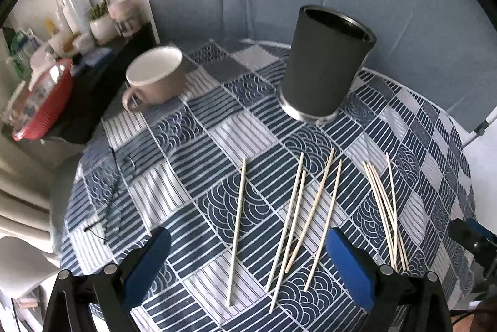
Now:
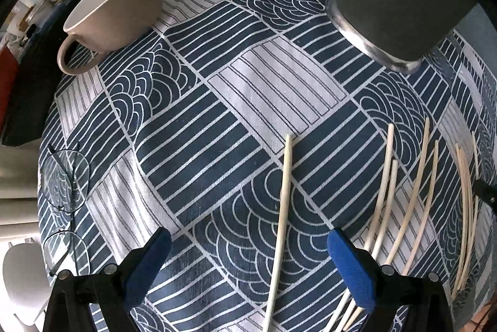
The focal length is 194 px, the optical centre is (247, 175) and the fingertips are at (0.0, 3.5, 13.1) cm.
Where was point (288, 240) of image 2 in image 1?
[243, 206]
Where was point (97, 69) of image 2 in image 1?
[140, 112]
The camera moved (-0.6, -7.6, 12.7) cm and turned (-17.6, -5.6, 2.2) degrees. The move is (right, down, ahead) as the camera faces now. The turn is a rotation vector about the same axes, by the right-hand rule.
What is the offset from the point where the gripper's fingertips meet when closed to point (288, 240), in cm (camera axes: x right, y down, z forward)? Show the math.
Same point in image 1: (243, 206)
Lens distortion: small
Without the rotation = (243, 206) rotated by (17.6, 5.6, -2.2) degrees = (262, 146)
Shift in y = 146 - 240 = -94 px
Pixels from centre = 146 - 175 = -29 px
Depth = (focal length * move down - pixels from centre * move ahead) / shift = (194 * (-7.6) - (-29) * 12.7) / (-94) = (-1474.4 - (-368.3)) / (-94) = -1106.1 / (-94) = 11.8 cm
Right of the camera ≈ 2.6 cm
Down from the camera ≈ 4.2 cm
Offset = (right, down, depth) - fingertips = (2.6, 4.2, 11.8) - (0.0, 3.5, 13.1) = (2.6, 0.7, -1.3) cm
Is that point where the fingertips would close? maybe
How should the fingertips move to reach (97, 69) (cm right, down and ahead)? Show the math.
Same point in image 1: (140, 112)
Lens distortion: too large to triangulate
Depth ≈ 13.7 cm
Right of the camera ≈ -16.3 cm
Down from the camera ≈ -11.5 cm
Offset = (right, down, depth) - fingertips = (-16.3, -11.5, 13.7) - (0.0, 3.5, 13.1) = (-16.3, -15.0, 0.6) cm
Is that point where the fingertips would close? no
